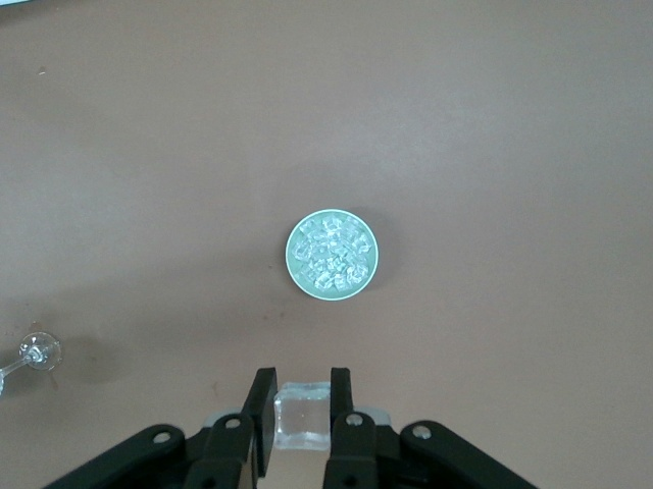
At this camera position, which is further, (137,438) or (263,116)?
(263,116)

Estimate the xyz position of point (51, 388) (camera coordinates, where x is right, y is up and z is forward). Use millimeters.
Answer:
(-479, -247, 675)

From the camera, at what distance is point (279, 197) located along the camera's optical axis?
2.025 feet

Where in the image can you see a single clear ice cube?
(301, 418)

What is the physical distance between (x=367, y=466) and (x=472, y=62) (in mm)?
620

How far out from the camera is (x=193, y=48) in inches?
23.19

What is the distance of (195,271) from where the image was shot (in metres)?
0.638

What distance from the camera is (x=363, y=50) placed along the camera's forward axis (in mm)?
582

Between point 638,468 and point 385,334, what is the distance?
0.492 meters

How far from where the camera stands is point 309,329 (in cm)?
64.6

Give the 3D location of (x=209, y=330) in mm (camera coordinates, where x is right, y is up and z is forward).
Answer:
(-197, -140, 651)

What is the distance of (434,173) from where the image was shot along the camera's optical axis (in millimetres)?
605

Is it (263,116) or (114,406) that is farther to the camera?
(114,406)

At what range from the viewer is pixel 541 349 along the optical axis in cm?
64.0

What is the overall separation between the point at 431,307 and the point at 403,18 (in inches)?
17.32

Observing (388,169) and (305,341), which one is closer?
(388,169)

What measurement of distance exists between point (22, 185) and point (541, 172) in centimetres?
81.5

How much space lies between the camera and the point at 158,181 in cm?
61.9
